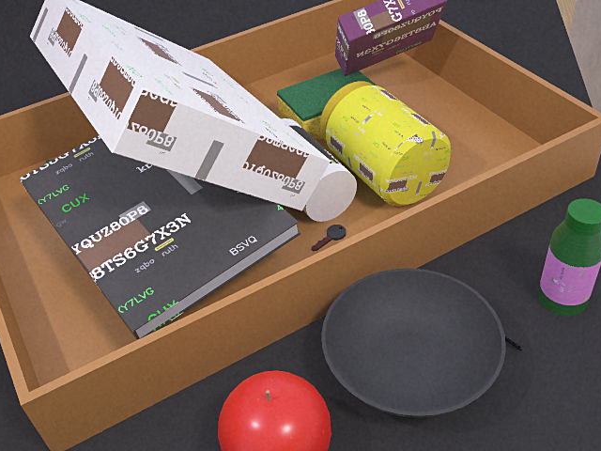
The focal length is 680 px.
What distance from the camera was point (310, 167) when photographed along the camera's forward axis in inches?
24.59

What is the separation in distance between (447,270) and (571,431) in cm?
18.7

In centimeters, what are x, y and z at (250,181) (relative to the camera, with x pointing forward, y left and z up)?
(59.7, 4.4, 3.8)

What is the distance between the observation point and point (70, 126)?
824 mm

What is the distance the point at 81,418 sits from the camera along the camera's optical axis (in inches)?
21.20

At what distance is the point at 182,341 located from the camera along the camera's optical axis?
54.8 cm

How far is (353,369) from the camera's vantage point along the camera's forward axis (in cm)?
57.2

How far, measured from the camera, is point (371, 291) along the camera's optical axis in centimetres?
61.1

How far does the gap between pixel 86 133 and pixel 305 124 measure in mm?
273

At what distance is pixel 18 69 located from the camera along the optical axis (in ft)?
3.301

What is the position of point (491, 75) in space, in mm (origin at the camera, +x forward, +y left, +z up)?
(810, -226, 177)

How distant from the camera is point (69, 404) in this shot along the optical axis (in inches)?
20.57

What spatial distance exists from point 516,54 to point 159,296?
0.620 m

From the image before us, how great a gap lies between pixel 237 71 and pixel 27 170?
0.956ft

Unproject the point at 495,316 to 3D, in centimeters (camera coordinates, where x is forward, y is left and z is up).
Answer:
(56.6, -16.1, -7.5)

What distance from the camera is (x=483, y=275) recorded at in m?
0.651

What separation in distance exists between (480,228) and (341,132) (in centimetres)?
17.4

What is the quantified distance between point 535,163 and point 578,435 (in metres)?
0.262
